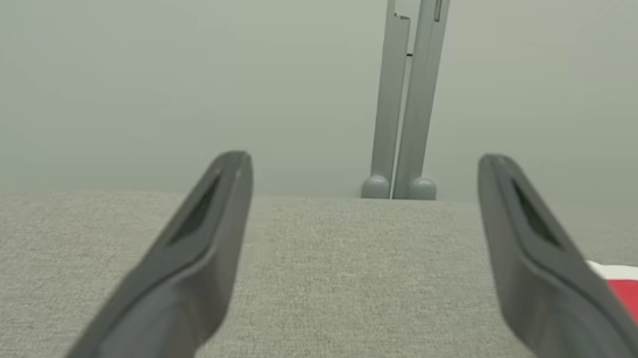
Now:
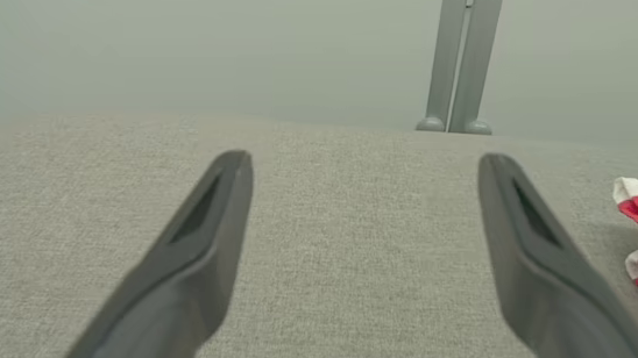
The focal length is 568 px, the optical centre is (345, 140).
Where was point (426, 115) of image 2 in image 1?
[371, 174]
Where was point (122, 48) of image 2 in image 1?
[56, 115]
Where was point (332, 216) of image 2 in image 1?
[261, 304]
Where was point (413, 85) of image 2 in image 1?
[356, 144]
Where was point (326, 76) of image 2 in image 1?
[268, 138]
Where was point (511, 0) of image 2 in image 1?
[447, 61]
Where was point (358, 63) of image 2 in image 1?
[299, 124]
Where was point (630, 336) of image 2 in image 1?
on the gripper
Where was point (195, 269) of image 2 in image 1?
on the gripper
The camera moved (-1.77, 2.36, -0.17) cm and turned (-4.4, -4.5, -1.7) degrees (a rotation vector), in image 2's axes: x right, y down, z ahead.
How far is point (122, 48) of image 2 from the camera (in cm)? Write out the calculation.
Same point in image 1: (56, 115)
Lens distortion: small
Without the rotation = (56, 115) rotated by (4.4, 4.5, 1.7) degrees = (110, 65)
Parallax in y = 65 − 48 = 17 px
Pixels from centre = 65 − 140 = -75 px
Depth = (focal length × move down − pixels from centre × move ahead) / parallax = (568 × 2.36 − (-75) × (-0.17)) / 17 = (1340.48 − 12.75) / 17 = 1327.73 / 17 = 78.1 cm
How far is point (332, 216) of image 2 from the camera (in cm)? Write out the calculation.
Same point in image 1: (261, 304)
Lens distortion: small
Without the rotation = (261, 304) rotated by (4.4, 4.5, 1.7) degrees = (303, 255)
Parallax in y = 255 − 216 = 39 px
Pixels from centre = 255 − 140 = 115 px
Depth = (focal length × move down − pixels from centre × move ahead) / parallax = (568 × 2.36 − 115 × (-0.17)) / 39 = (1340.48 − (-19.55)) / 39 = 1360.03 / 39 = 34.9 cm
